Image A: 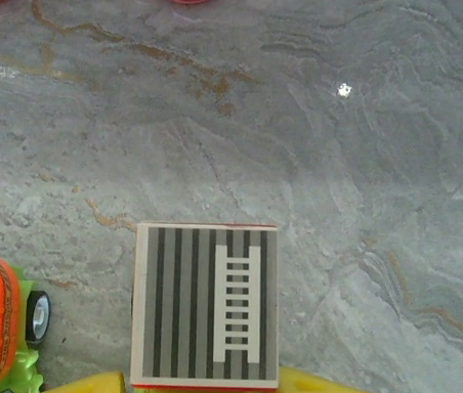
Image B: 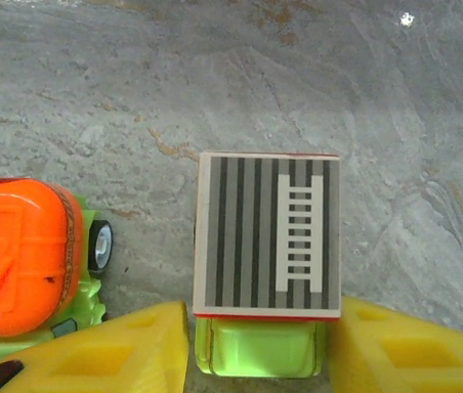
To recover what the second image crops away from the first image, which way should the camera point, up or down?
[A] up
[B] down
[A]
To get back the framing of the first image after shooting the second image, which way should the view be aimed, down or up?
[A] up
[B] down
[A]
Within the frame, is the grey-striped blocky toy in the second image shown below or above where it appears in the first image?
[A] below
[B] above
[B]
